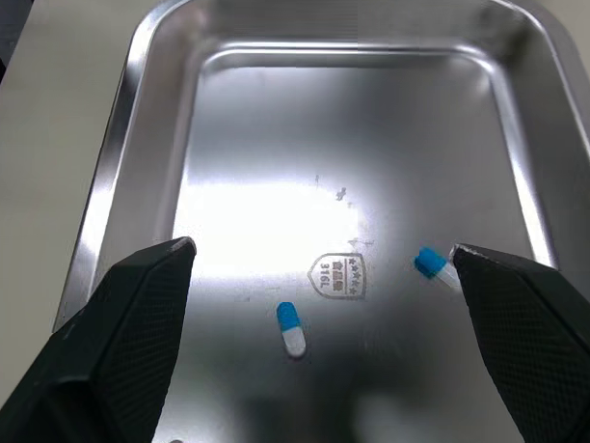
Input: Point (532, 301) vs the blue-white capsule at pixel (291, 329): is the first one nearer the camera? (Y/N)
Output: Y
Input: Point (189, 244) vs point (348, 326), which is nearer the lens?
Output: point (189, 244)
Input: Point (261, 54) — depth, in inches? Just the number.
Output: 8.0
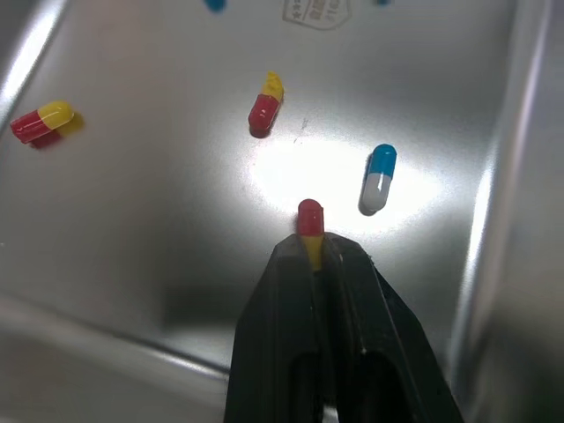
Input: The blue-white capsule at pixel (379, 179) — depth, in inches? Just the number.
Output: 4.2
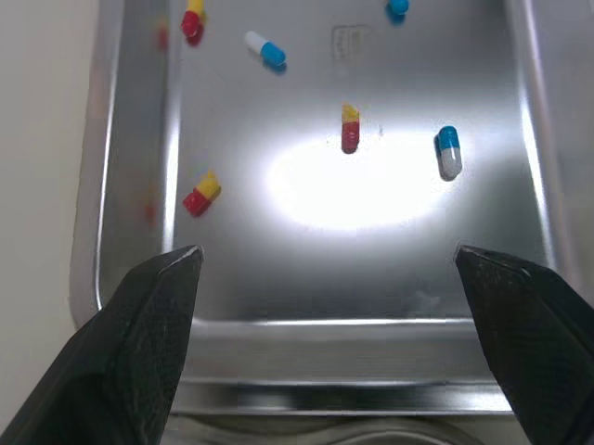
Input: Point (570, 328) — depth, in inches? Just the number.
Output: 2.4
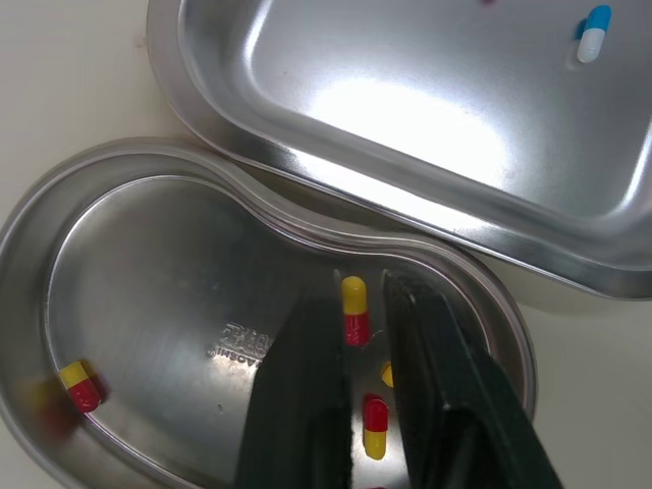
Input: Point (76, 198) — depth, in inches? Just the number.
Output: 5.5
